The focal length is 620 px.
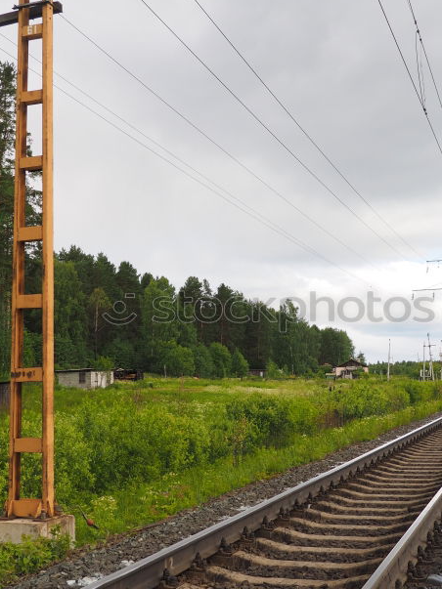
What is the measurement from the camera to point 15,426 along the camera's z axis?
267 inches

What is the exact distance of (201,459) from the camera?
12.0 metres

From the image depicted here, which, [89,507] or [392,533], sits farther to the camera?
[89,507]

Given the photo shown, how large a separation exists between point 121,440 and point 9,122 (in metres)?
29.8

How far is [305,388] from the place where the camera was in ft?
156

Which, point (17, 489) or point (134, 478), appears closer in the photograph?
point (17, 489)

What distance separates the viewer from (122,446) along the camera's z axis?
1069cm

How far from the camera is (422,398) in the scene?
117 ft

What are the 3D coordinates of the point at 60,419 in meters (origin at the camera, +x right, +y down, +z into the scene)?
(-2.87, 2.26, 11.30)

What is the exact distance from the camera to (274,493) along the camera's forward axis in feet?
28.2

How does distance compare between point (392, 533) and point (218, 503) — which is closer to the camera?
point (392, 533)

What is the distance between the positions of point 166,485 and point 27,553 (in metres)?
4.04

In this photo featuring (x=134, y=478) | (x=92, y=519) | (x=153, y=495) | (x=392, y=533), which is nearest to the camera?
(x=392, y=533)

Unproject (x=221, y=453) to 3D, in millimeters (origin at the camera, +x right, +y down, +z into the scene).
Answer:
(22, 3341, 12853)

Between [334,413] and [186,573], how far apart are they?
15771 mm

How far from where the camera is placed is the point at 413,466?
11083mm

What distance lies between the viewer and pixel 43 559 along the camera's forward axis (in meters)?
5.84

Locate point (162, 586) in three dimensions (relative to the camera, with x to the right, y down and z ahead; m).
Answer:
(-0.44, 2.25, 4.73)

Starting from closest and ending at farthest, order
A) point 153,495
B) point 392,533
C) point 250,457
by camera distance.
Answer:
point 392,533 → point 153,495 → point 250,457

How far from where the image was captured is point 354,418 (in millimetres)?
21345

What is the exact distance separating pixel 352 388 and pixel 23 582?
21.4m

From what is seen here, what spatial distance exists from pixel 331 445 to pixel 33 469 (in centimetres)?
746

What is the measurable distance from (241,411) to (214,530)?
9.13m
